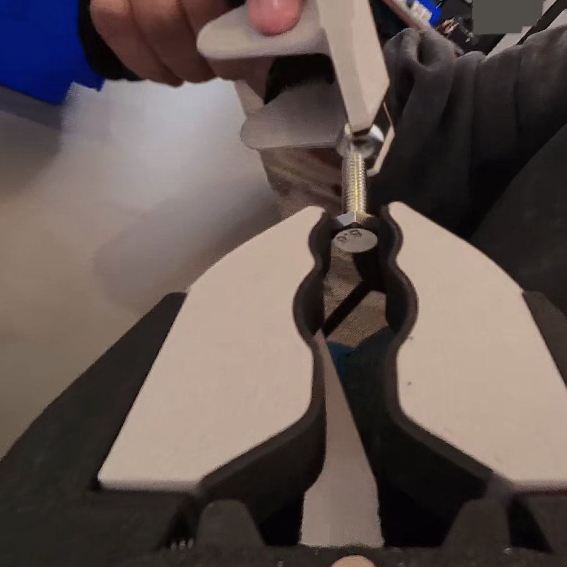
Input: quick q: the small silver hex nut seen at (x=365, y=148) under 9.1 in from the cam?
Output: yes
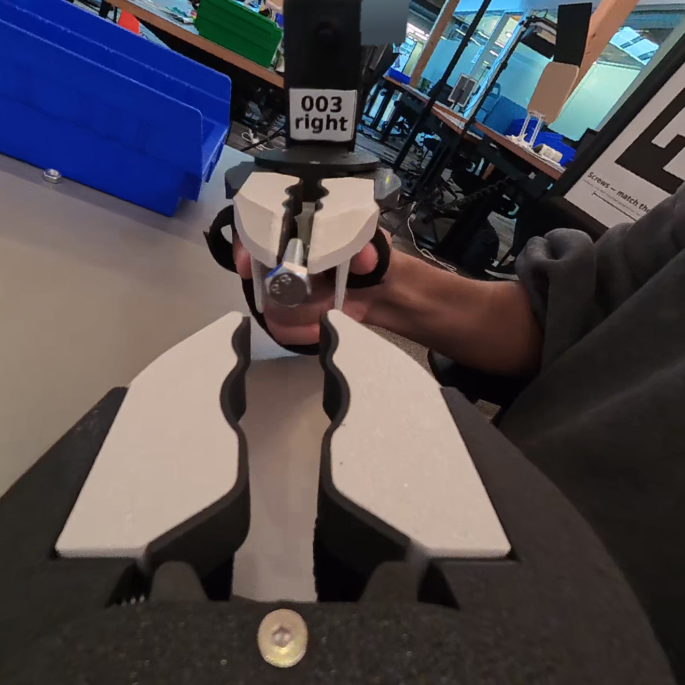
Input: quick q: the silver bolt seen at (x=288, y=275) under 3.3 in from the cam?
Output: no
